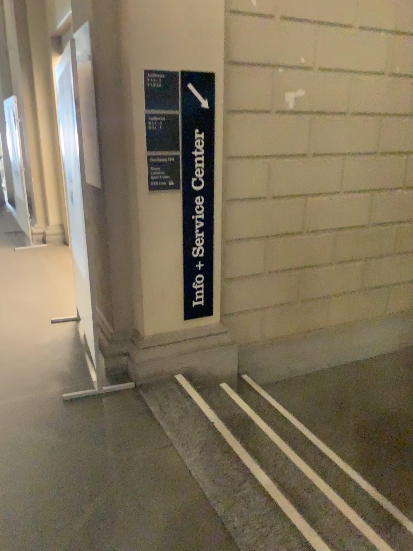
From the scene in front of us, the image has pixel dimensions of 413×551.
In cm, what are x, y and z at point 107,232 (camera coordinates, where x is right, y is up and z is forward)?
(-61, 25, 283)

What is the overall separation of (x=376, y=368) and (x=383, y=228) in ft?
3.86

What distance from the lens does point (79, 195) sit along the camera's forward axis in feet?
7.87

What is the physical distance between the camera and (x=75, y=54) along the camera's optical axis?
2217mm

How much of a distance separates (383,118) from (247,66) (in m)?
1.23

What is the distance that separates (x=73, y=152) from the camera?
2.35 metres

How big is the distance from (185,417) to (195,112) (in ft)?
5.69

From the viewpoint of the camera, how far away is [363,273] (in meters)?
3.81

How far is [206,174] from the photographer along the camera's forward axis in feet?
9.11

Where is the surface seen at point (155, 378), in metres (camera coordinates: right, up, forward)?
(-0.33, -0.66, 2.90)

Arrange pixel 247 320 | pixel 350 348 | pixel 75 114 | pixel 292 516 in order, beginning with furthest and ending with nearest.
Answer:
pixel 350 348
pixel 247 320
pixel 75 114
pixel 292 516

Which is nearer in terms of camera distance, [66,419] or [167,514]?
[167,514]

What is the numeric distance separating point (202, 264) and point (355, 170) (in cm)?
146

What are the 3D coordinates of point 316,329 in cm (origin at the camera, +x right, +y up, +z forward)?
(89, -45, 375)

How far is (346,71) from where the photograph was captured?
3201mm

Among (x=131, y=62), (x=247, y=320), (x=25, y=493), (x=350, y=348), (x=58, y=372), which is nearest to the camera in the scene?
(x=25, y=493)

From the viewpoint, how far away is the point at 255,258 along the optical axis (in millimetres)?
3281

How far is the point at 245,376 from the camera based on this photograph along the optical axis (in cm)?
344

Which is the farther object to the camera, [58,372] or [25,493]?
[58,372]

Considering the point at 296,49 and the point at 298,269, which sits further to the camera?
the point at 298,269

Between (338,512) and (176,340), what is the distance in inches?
53.2

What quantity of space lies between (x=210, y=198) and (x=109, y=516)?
5.88ft

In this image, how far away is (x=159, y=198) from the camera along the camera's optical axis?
2.69 metres
